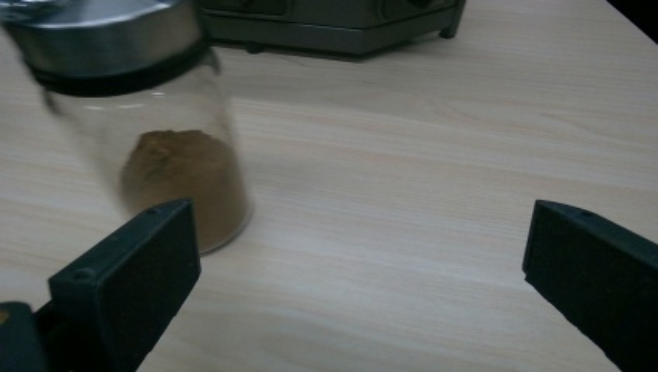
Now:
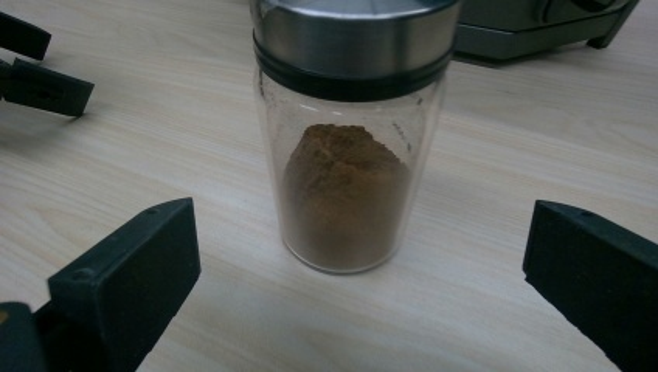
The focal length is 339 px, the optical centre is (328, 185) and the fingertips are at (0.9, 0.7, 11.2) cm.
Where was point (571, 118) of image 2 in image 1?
[416, 99]
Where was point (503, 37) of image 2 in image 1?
[354, 34]
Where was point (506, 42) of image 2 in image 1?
[358, 38]
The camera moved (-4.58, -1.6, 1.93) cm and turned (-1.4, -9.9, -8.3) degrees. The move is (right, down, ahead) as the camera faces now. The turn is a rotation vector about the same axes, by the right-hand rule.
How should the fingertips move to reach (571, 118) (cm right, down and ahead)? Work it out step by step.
Same point in image 1: (416, 99)
Lens distortion: small
Without the rotation = (416, 99) rotated by (1.4, 9.9, 8.3) degrees = (496, 103)
Shift in x = 496 - 571 = -75 px
Pixels from centre = 496 - 328 = 168 px
Depth = (focal length * move right - pixels from centre * move ahead) / shift = (339 * (-4.58) - 168 * 1.93) / (-75) = (-1552.62 - 324.24) / (-75) = -1876.86 / (-75) = 25.0 cm
Right of the camera: about 18.2 cm
Down from the camera: about -5.0 cm
From the fingertips = (right, down, depth) - fingertips = (18.2, -5.0, 25.0) - (0.9, 0.7, 11.2) = (17.3, -5.7, 13.8) cm
Would closing now pinch that exact spot? no
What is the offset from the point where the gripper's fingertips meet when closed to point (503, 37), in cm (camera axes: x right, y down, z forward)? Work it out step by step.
Same point in image 1: (354, 34)
Lens distortion: small
Without the rotation = (354, 34) rotated by (1.4, 9.9, 8.3) degrees = (438, 28)
Shift in x = 438 - 503 = -65 px
Pixels from centre = 438 - 328 = 110 px
Depth = (focal length * move right - pixels from centre * move ahead) / shift = (339 * (-4.58) - 110 * 1.93) / (-65) = (-1552.62 - 212.3) / (-65) = -1764.92 / (-65) = 27.2 cm
Right of the camera: about 14.3 cm
Down from the camera: about -12.0 cm
From the fingertips = (right, down, depth) - fingertips = (14.3, -12.0, 27.2) - (0.9, 0.7, 11.2) = (13.4, -12.7, 16.0) cm
Would closing now pinch that exact spot? no
